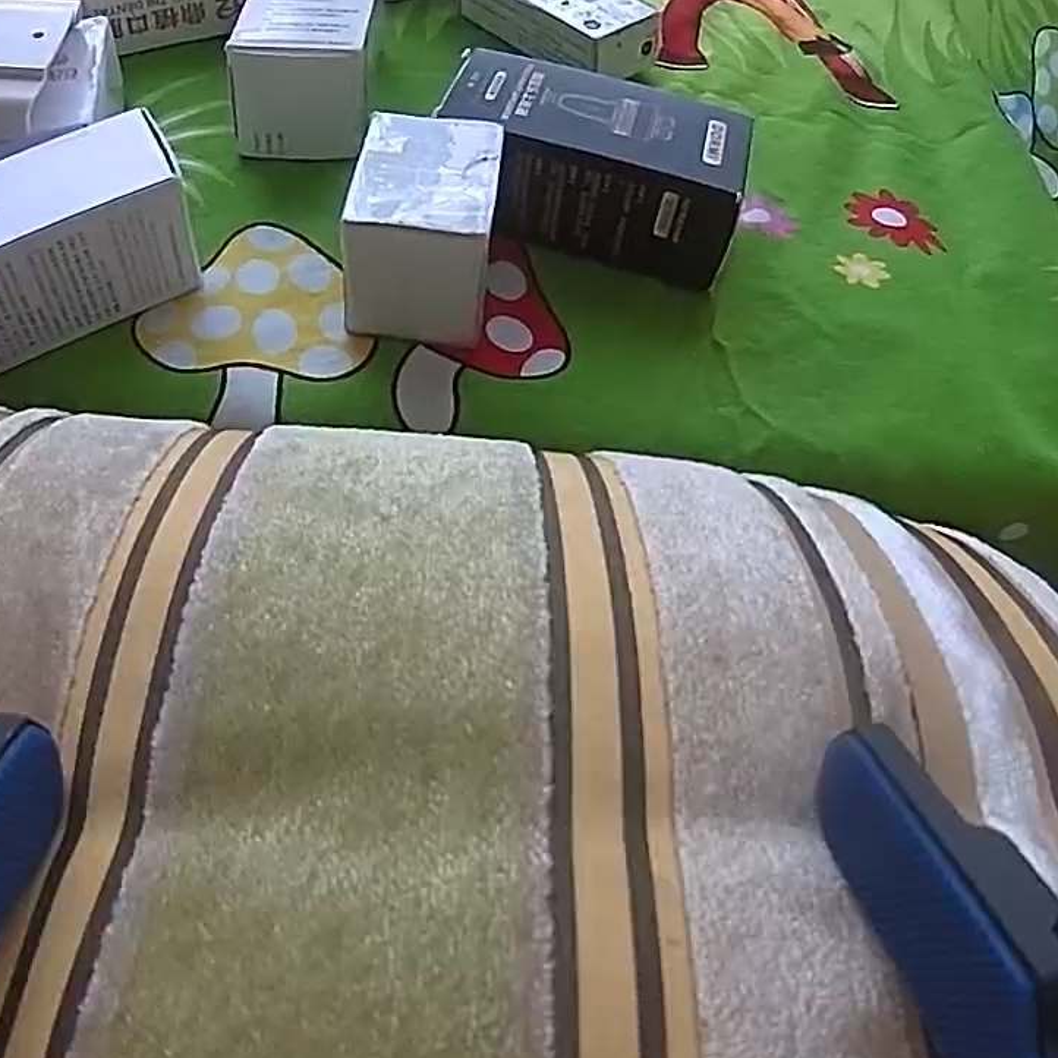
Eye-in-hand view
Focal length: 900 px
Operator: Taking the long white box at pixel column 32, row 255 as the fixed target, in which direction, right or left, must the tall white box at pixel column 301, row 50 travel within the frame?
Robot: left
Operator: what's the camera-frame offset from the small white cube-shaped box at pixel column 421, row 226 to the tall white box at pixel column 301, row 50 (left/right, up/down, forward/back)? Give it in millimetres.
Robot: 35 mm left, 65 mm up, 40 mm forward
Operator: In the picture, would the black box at pixel column 611, row 166 be moved right or left to get to the long white box at pixel column 32, row 255?
Robot: left
Operator: Moving the long white box at pixel column 32, row 255 toward the tall white box at pixel column 301, row 50: up or down, as seen in the picture?
Robot: up
Operator: Is the width of the small white cube-shaped box at pixel column 421, row 226 under 20 mm? True or false?
Robot: false
